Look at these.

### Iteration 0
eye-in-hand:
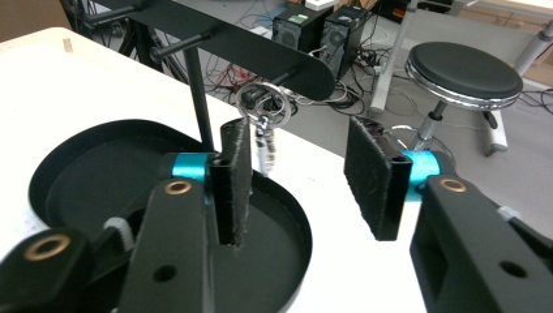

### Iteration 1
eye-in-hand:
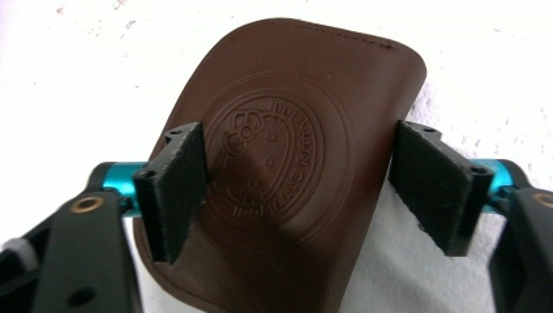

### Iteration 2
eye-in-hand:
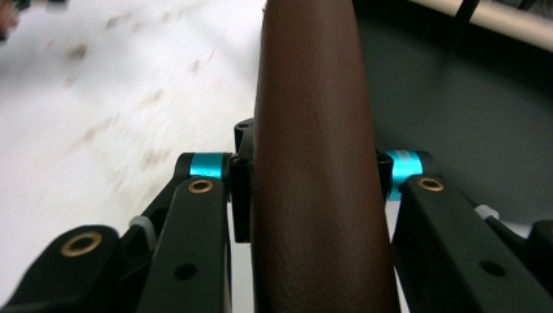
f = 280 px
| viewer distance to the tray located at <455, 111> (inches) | 8.6 |
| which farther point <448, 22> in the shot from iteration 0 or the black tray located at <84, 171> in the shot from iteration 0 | point <448, 22> in the shot from iteration 0 |
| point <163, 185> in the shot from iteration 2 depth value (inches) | 8.1 |
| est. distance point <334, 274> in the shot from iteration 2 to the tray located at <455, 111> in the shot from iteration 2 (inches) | 8.2 |
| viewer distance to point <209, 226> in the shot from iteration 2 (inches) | 2.5 |
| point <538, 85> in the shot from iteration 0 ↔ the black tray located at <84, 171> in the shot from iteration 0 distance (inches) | 99.1 |
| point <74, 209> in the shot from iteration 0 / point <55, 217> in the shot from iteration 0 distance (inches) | 0.7 |
